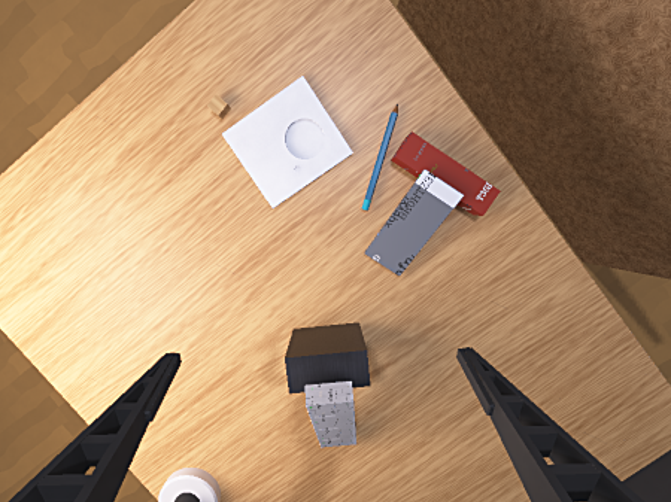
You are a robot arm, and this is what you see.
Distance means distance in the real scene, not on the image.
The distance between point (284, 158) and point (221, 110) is 101 mm.
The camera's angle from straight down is 6 degrees.
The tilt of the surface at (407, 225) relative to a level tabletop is 14 degrees.
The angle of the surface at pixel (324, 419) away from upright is 48 degrees.
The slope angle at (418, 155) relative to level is 0 degrees.
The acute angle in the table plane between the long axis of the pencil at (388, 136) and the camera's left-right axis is 73 degrees.
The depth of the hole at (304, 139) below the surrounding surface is 7 mm.
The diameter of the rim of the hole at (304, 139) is 54 mm.
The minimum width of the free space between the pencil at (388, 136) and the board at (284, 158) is 33 mm.
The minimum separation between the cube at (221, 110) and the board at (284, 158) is 18 mm.
